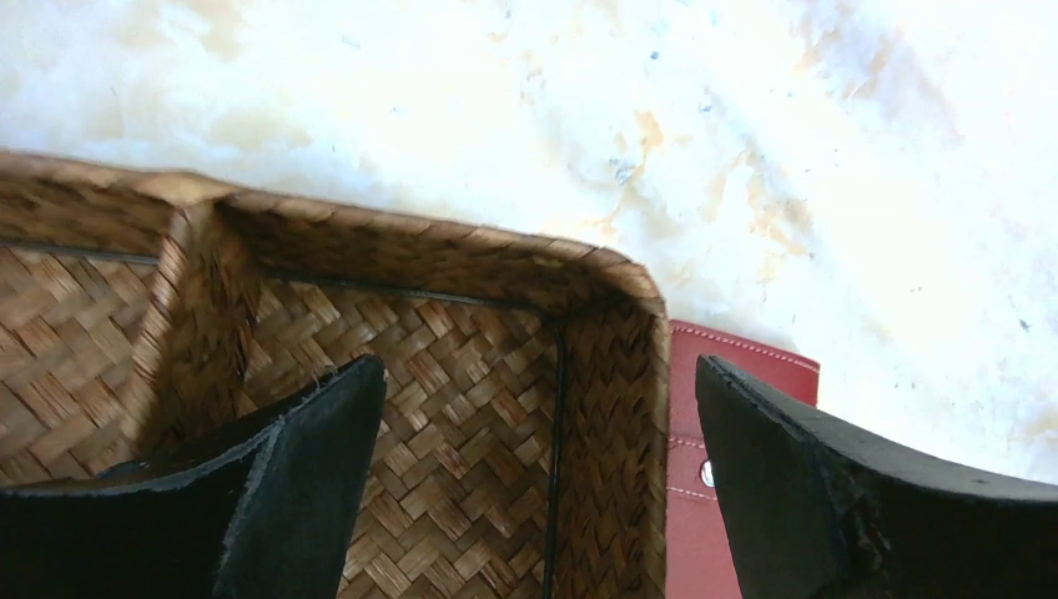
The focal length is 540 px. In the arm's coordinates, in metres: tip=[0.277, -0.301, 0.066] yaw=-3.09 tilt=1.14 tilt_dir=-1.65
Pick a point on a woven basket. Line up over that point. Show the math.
Woven basket: pixel (196, 290)
Where the gripper would land: (500, 385)
Offset right in the image ~ -0.081 m
Offset up in the image ~ 0.012 m
Image right, in the arm's axes = (cos(yaw), sin(yaw)) = (cos(-3.09), sin(-3.09)) = (-0.999, -0.052)
Image up, in the arm's axes = (-sin(yaw), cos(yaw)) = (0.052, -0.999)
Move = offset right * image right + offset up * image up = -0.081 * (-0.999, -0.052) + 0.012 * (0.052, -0.999) = (0.082, -0.008) m
Target = tip + move = (0.277, -0.301) + (0.082, -0.008) = (0.359, -0.309) m
Distance to move = sqrt(0.082**2 + (-0.008)**2) = 0.082 m
Lined up to begin with (within 0.02 m)? 0.082 >= 0.02, so no
